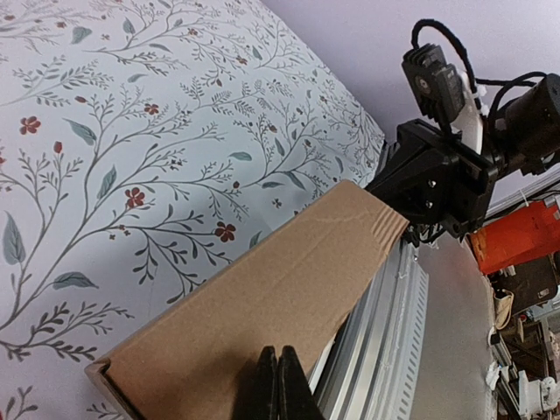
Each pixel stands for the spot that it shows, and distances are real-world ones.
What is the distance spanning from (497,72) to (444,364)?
1.895 ft

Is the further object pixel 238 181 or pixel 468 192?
pixel 238 181

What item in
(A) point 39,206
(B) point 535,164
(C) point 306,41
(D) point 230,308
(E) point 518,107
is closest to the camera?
(D) point 230,308

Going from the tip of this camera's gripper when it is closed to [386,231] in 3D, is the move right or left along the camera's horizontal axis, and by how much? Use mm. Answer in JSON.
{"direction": "right", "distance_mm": 66}

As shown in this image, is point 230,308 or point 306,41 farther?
point 306,41

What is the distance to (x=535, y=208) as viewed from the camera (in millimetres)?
599

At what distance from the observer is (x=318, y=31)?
22.67 inches

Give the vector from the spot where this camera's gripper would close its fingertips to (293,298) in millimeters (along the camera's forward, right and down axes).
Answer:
(25, 6, -15)

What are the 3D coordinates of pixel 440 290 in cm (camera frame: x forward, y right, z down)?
(44.1, 27.7, 14.5)

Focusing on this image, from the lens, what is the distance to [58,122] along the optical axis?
169 millimetres

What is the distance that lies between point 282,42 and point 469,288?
25.51 inches

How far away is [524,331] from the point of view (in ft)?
5.103

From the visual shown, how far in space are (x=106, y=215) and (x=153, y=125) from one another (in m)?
0.092

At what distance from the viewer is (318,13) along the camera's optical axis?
555 millimetres

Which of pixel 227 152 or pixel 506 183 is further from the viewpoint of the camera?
pixel 506 183

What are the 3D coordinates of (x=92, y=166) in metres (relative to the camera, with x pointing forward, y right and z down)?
(0.176, -0.126, -0.027)

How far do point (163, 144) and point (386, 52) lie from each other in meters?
0.536

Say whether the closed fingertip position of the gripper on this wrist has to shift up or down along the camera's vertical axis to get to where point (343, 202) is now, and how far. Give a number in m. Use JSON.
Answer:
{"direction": "up", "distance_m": 0.054}

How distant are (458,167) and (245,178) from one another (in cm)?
18.2

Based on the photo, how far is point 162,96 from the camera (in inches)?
9.66

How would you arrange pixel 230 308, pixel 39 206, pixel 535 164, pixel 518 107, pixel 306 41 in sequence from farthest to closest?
pixel 306 41 → pixel 535 164 → pixel 518 107 → pixel 39 206 → pixel 230 308

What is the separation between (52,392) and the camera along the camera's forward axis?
10.3 centimetres

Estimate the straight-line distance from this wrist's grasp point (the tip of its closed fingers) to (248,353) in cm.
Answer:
1.1

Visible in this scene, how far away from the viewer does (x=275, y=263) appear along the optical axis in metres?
0.123

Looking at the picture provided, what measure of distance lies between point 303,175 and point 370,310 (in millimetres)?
166

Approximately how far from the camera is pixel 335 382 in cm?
22.7

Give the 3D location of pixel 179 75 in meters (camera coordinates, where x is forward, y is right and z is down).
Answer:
(0.272, -0.098, -0.131)
